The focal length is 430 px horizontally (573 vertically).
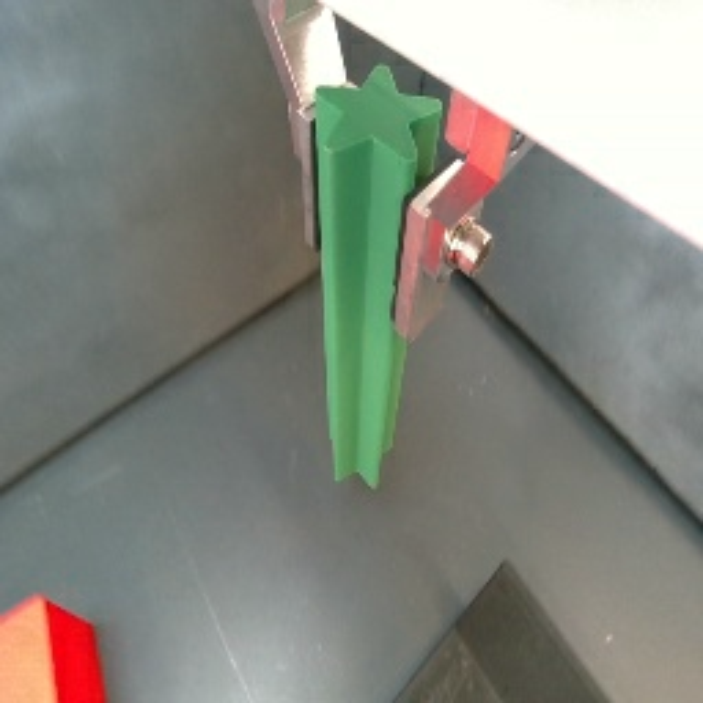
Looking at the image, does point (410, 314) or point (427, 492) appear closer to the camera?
point (410, 314)

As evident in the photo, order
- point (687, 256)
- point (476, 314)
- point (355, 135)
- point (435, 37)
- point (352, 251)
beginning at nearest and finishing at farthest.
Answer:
point (435, 37) < point (355, 135) < point (352, 251) < point (687, 256) < point (476, 314)

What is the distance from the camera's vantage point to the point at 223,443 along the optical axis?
0.929ft

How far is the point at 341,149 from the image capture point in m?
0.113

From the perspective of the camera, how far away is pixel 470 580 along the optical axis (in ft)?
0.808

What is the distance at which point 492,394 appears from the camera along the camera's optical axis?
302 millimetres

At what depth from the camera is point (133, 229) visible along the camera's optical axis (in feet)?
0.919

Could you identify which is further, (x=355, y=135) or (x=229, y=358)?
(x=229, y=358)

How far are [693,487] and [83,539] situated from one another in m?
0.365

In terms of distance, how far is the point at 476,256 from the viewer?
0.108 meters

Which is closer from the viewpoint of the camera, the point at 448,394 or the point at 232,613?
the point at 232,613

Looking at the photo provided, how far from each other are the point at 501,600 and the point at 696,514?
0.139 metres

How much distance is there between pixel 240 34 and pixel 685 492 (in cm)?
36.5

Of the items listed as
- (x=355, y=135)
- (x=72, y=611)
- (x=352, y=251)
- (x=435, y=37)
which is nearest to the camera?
(x=435, y=37)

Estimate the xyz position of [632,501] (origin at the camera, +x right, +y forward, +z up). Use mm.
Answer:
(182, 268, -69)

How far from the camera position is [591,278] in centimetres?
29.0

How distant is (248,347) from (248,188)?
87 mm

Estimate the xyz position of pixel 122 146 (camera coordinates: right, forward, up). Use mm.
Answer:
(-141, 273, 100)

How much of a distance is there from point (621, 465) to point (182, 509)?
0.282 metres

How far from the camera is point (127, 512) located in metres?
0.262

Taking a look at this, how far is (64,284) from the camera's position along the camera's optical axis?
10.46 inches

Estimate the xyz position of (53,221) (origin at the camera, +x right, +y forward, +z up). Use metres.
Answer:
(-0.177, 0.260, 0.061)

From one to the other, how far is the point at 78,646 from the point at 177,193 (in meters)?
0.207
